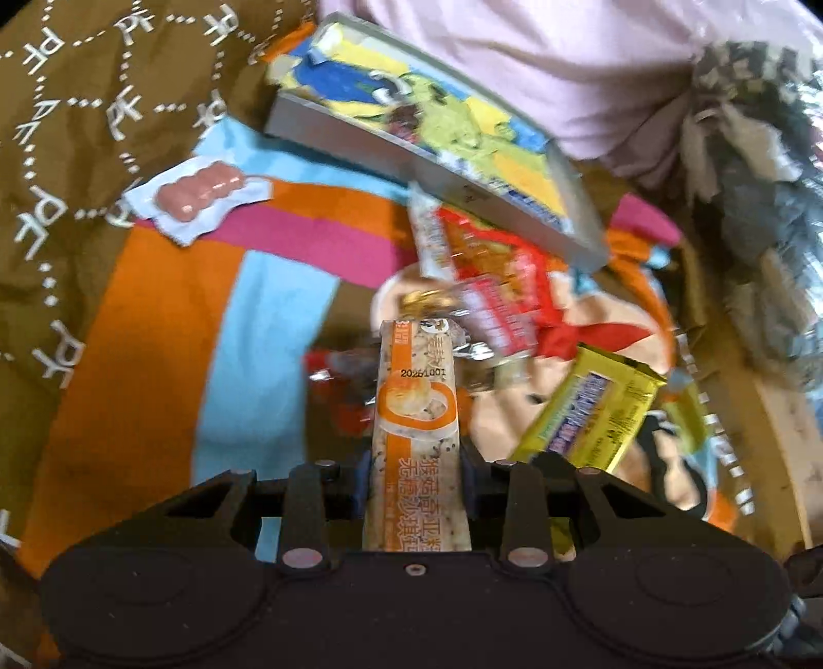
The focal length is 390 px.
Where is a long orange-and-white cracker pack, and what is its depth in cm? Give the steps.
Location: (417, 412)
Edge pixels: (372, 435), (460, 435)
Size in the image = 460 - 372 = 88 px
Real size ≈ 3.2 cm
Distance = focal length × real size / size in the image = 390 × 3.2 / 88 = 14.2 cm
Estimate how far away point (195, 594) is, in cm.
4.4
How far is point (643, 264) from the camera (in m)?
0.414
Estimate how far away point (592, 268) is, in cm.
37.3
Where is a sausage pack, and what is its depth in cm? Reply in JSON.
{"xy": [201, 193], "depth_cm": 19.0}
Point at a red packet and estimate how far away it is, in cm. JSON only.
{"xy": [494, 262], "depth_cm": 30.4}
